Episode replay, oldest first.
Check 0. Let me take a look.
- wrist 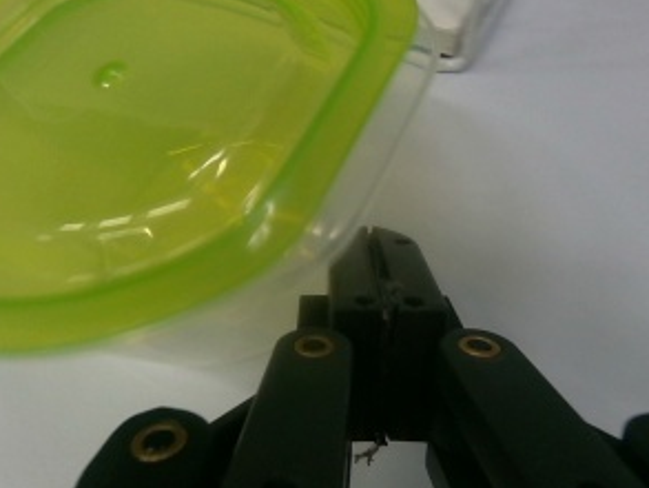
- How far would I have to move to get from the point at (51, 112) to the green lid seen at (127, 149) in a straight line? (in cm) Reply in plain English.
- My estimate is 4 centimeters.
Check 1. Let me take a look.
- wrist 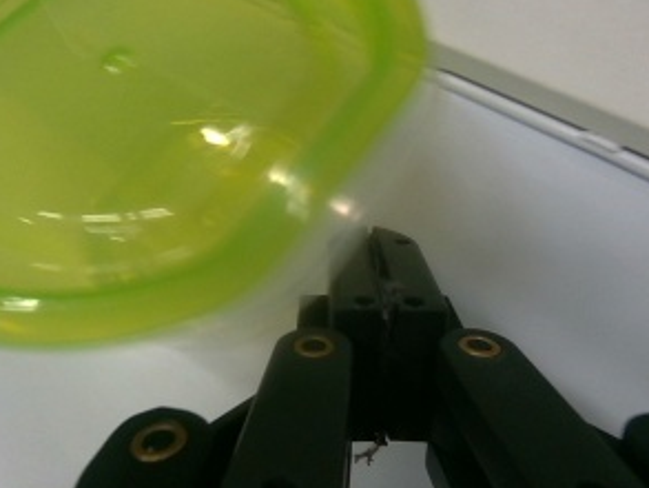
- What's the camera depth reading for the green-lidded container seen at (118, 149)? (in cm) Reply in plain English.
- Close to 15 centimeters.
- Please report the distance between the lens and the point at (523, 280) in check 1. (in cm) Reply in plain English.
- I'd say 12 centimeters.
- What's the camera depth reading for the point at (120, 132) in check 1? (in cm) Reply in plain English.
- Its depth is about 16 centimeters.
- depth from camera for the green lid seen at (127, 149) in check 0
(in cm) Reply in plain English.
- Somewhere near 15 centimeters.
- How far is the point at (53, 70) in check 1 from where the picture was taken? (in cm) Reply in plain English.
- Depth: 17 centimeters.
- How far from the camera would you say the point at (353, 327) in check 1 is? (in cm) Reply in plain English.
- 8 centimeters from the camera.
